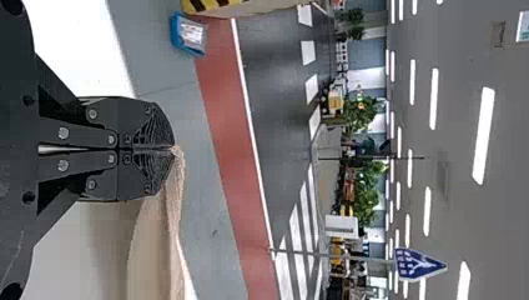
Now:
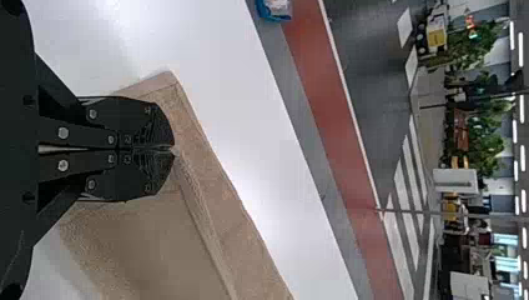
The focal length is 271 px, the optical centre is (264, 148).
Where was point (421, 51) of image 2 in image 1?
[323, 111]
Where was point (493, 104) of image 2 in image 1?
[373, 164]
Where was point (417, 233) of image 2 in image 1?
[306, 275]
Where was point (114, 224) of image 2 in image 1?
out of view
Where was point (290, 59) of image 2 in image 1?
[198, 92]
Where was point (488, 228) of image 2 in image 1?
[365, 271]
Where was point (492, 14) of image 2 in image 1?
[375, 93]
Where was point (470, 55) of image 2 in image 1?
[359, 121]
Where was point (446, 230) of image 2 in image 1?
[331, 273]
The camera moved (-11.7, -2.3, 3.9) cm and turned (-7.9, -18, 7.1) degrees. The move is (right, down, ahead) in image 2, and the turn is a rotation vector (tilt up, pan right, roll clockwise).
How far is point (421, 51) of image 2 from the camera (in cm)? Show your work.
Same point in image 1: (323, 111)
Lens distortion: small
Without the rotation = (323, 111) rotated by (7.9, 18, -7.1) degrees = (417, 50)
Disparity in x = 417 - 421 = -4 px, too small to triangulate
Depth by eye ≈ 739.0 cm
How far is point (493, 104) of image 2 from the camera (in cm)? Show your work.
Same point in image 1: (373, 164)
Lens distortion: small
Without the rotation = (373, 164) rotated by (7.9, 18, -7.1) degrees = (491, 103)
Disparity in x = 491 - 493 = -2 px, too small to triangulate
Depth by eye ≈ 864.2 cm
